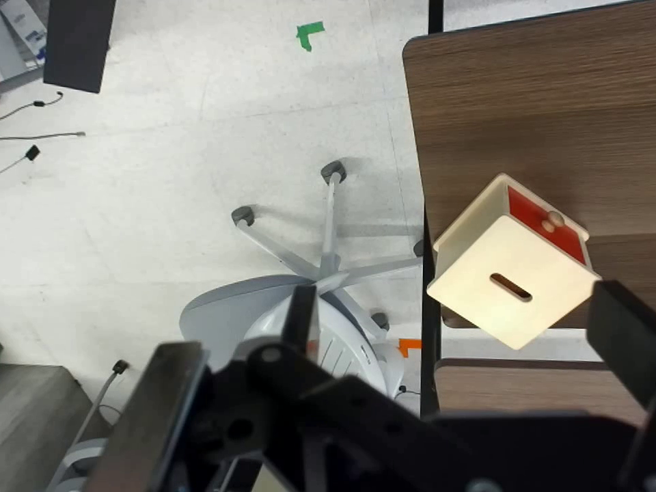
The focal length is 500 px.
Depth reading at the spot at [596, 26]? 524 millimetres
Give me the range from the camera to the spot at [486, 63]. 580 millimetres
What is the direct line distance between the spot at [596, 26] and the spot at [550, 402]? 519 millimetres
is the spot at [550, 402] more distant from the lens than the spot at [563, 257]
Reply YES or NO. YES
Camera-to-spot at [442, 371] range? 737 millimetres
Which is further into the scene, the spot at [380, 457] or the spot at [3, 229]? The spot at [3, 229]
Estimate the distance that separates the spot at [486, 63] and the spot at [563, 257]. 247 millimetres
